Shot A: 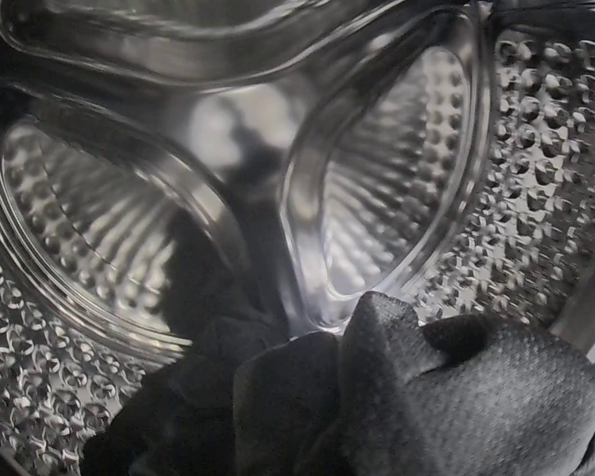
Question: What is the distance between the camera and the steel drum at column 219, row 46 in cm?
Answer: 18.8cm

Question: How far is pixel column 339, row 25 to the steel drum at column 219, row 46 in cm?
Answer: 9.2cm

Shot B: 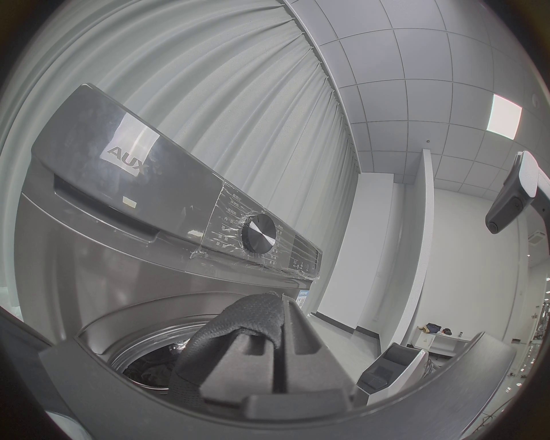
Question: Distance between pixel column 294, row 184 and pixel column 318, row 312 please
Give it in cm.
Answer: 223.6cm

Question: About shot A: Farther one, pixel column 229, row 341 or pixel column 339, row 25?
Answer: pixel column 229, row 341

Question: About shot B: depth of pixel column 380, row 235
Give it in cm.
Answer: 221.9cm

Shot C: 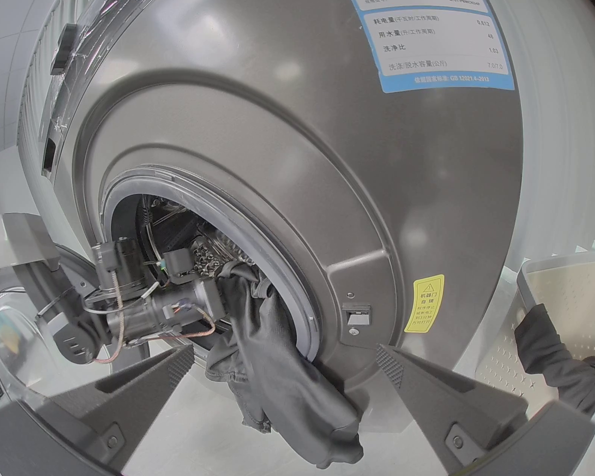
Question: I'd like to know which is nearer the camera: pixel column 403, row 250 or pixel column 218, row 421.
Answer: pixel column 403, row 250

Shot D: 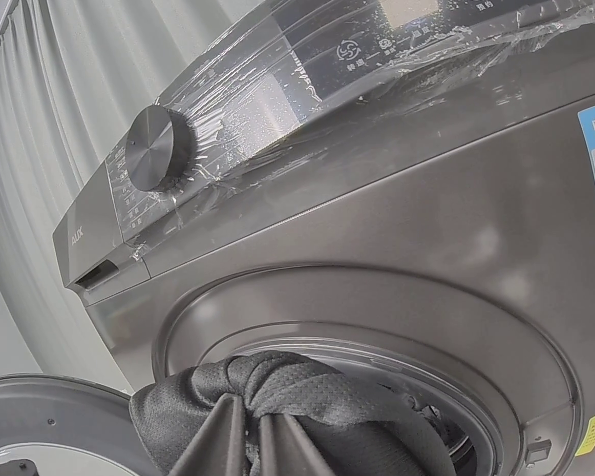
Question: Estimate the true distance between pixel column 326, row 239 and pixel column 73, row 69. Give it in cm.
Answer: 138.6cm

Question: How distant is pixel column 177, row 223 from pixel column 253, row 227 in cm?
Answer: 6.2cm

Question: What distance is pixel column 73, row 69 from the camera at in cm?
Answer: 80.1cm

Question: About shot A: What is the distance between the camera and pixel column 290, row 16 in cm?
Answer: 18.8cm

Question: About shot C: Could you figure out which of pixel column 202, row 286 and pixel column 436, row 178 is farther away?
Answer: pixel column 202, row 286

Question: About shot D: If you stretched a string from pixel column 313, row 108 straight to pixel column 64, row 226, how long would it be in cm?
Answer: 34.5cm

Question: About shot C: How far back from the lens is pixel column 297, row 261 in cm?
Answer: 13.3cm

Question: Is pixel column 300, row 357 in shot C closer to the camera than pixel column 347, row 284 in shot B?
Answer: yes

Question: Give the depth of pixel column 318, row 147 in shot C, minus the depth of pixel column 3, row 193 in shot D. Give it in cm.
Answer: -132.3cm

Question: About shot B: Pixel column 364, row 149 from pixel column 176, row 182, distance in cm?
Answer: 300.7cm

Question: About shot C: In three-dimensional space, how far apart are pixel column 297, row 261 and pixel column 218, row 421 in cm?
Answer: 61.1cm

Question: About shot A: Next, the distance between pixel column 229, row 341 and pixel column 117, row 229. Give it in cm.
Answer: 15.2cm

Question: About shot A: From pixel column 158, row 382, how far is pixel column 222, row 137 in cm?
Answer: 21.2cm

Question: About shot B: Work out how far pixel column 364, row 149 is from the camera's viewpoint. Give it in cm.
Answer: 228.2cm

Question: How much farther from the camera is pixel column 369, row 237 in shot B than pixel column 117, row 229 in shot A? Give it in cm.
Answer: 202.8cm

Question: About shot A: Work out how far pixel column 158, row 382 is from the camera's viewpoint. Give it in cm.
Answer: 24.5cm

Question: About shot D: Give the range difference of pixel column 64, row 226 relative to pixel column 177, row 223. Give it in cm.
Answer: 8.8cm

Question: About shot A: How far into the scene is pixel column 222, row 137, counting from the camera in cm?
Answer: 21.7cm

